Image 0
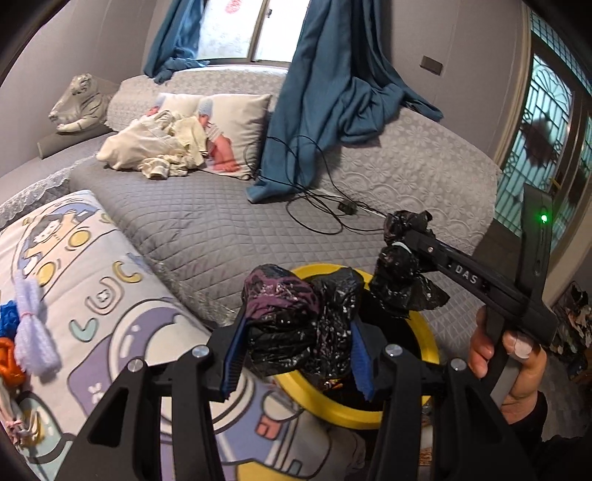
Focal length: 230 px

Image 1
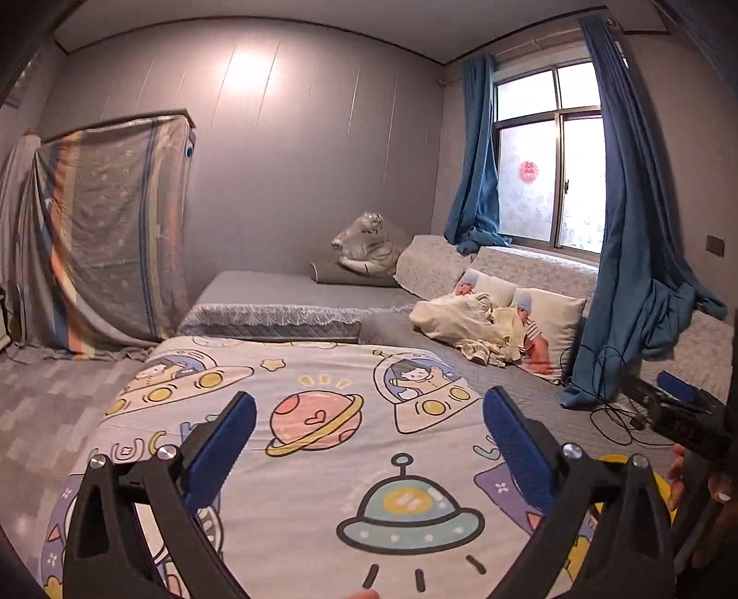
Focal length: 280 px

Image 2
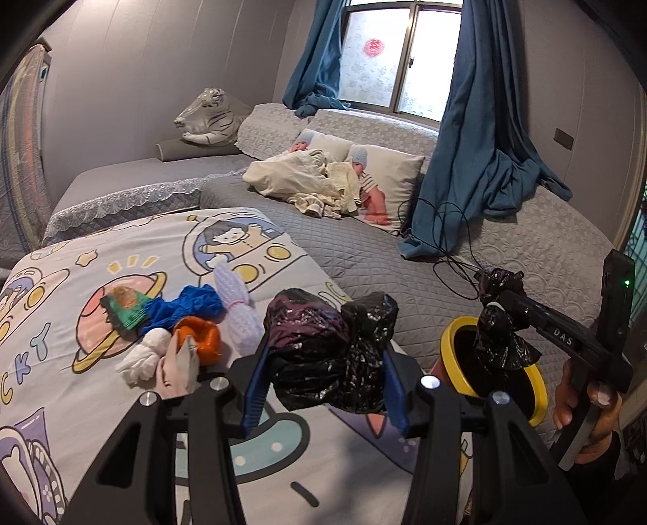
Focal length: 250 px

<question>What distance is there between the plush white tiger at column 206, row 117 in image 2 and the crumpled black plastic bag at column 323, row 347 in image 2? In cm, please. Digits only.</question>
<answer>220.7</answer>
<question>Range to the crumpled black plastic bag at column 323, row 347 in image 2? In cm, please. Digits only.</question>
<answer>9.9</answer>
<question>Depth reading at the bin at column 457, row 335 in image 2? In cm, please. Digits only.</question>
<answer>40.4</answer>
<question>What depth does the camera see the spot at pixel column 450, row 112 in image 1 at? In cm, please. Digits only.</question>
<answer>228.2</answer>
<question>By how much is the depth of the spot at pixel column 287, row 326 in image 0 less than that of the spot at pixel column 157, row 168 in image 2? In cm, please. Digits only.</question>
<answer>121.1</answer>
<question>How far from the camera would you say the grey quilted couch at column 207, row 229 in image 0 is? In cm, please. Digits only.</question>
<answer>54.7</answer>
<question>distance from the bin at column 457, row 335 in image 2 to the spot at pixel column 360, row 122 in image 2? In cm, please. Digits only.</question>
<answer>129.8</answer>
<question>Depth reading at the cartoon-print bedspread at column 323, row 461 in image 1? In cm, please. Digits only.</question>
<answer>34.5</answer>
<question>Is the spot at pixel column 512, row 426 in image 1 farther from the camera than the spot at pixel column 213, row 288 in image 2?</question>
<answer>Nope.</answer>
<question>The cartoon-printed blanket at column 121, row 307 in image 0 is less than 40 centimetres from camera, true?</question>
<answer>Yep.</answer>
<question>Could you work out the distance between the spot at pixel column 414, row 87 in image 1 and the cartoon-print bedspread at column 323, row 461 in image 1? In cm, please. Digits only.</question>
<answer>315.4</answer>
